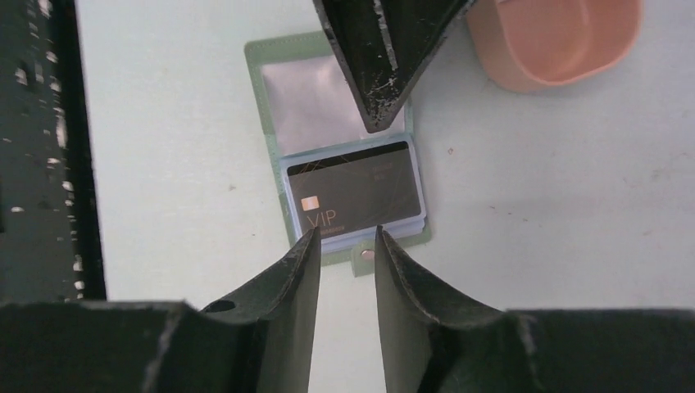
Should the card holder near (315, 133) go left or right, in this view, to end up in line with the gripper?
Right.

Does a 5 centimeters forward stroke of the gripper carry the fingertips past the card holder near (315, 133)? Yes or no?
No.

Would a 3.4 centimeters advance along the gripper axis move the fingertips beyond the level of the dark card? Yes or no?
No.

